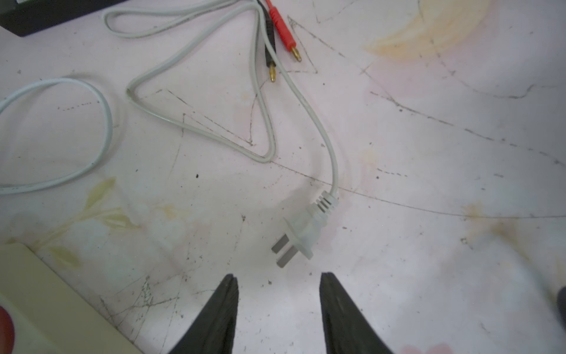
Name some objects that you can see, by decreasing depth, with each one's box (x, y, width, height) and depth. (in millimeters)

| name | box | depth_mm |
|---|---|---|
| white cable | [102, 0, 236, 196] | 159 |
| black object | [258, 1, 18, 67] | 152 |
| red banana plug | [266, 0, 36, 62] | 149 |

